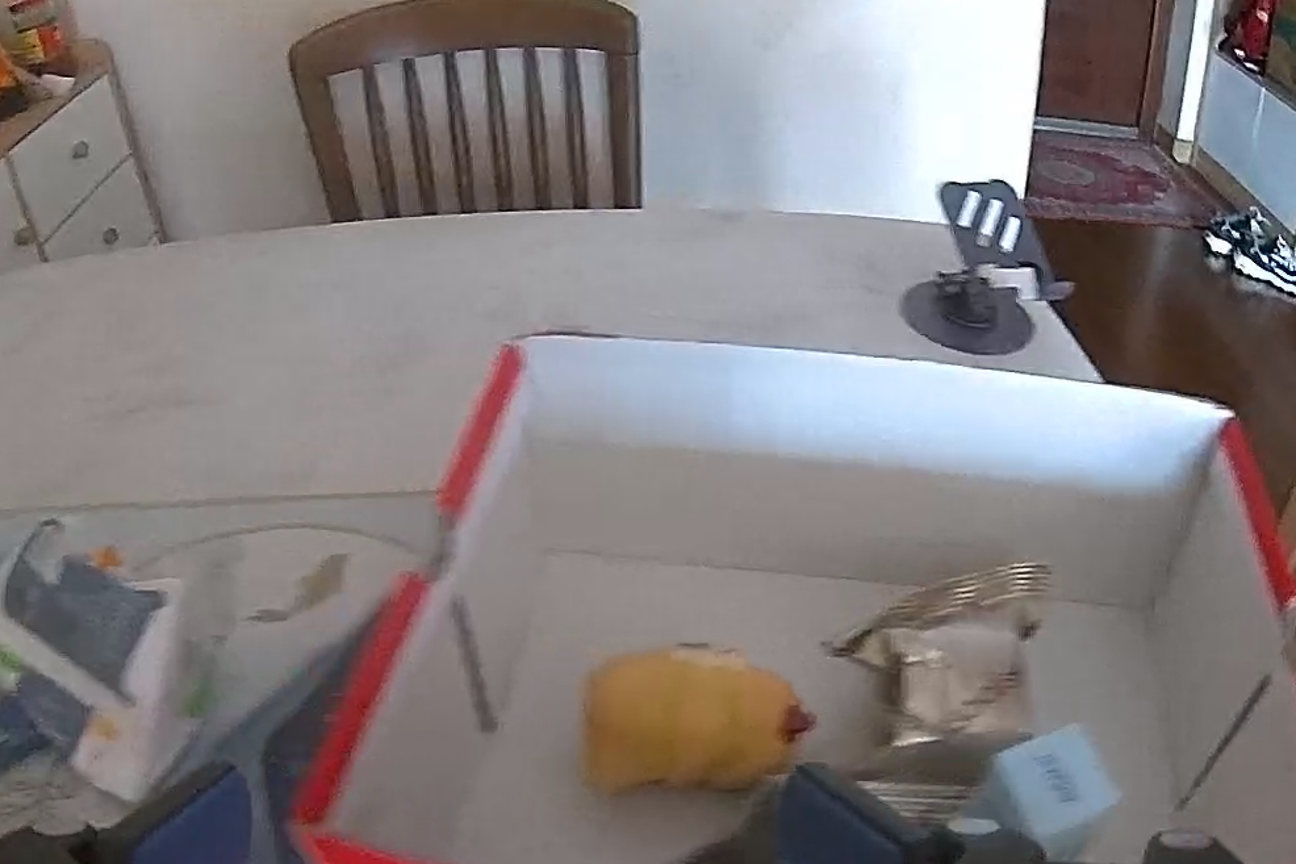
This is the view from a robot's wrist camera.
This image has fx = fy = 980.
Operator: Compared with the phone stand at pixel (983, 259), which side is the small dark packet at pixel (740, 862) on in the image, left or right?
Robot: Left.
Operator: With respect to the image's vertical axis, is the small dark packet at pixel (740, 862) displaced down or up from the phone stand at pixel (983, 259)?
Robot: Down.
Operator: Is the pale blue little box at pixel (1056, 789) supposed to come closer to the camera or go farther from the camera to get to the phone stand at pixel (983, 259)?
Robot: Farther.
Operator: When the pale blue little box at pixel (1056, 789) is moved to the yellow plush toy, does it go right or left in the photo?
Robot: Left.
